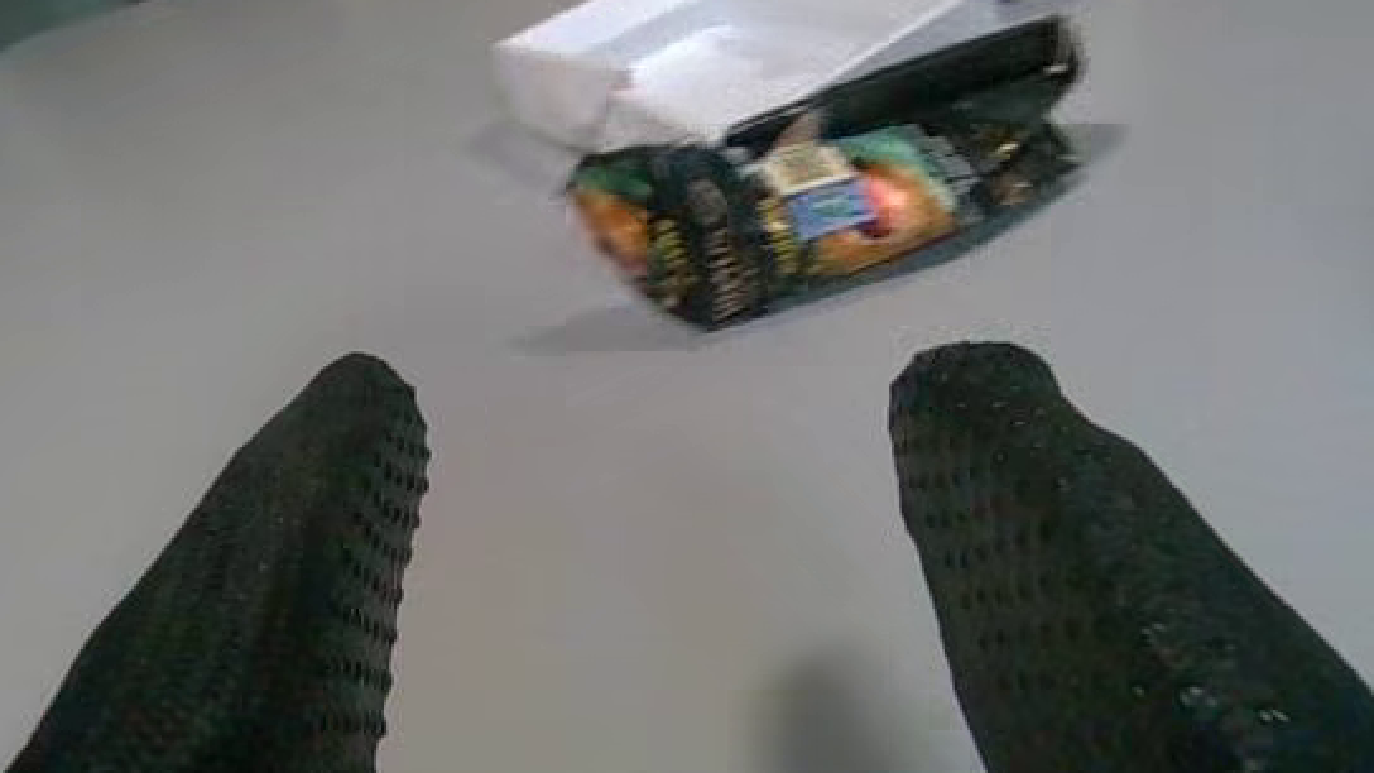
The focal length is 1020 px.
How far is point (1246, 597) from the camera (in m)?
0.06
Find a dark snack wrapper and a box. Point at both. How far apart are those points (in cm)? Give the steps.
Dark snack wrapper: at (915, 160), depth ≈ 24.0 cm
Box: at (721, 36), depth ≈ 39.5 cm
Offset across the image ≈ 7.8 cm
Depth offset = 39.5 − 24.0 = 15.5 cm
Distance = √(offset across the image² + depth offset²) = √(7.8² + 15.5²) = 17.4 cm
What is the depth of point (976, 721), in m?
0.08
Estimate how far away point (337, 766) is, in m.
0.07
